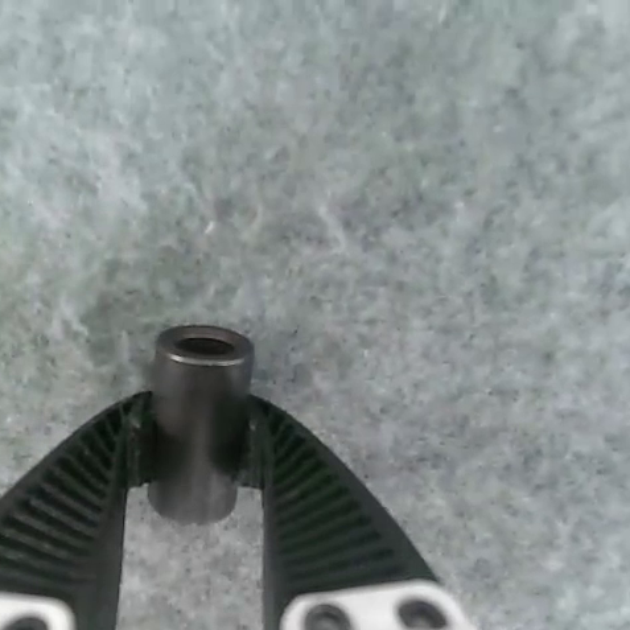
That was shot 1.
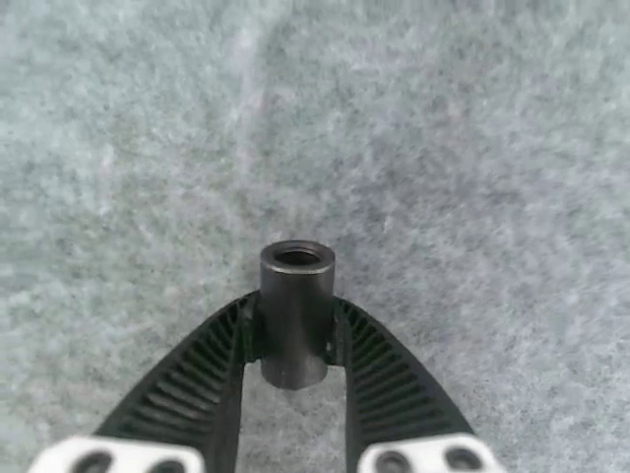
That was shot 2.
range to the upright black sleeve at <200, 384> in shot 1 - 4.2 inches.
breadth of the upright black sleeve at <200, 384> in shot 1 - 0.7 inches.
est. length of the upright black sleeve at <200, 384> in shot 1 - 1.5 inches.
